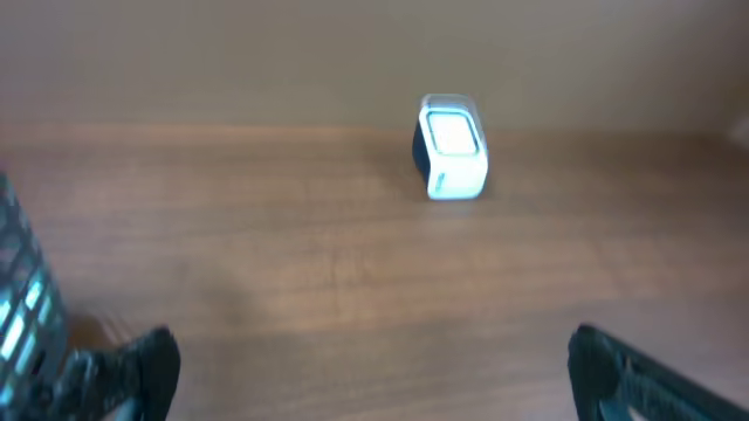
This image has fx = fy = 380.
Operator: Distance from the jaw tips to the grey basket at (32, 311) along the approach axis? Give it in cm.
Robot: 13.2 cm.
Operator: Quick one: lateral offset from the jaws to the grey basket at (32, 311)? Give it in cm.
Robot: 23.8 cm left, approximately.
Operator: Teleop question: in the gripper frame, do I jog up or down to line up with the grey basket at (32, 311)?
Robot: It's down in the gripper's frame.
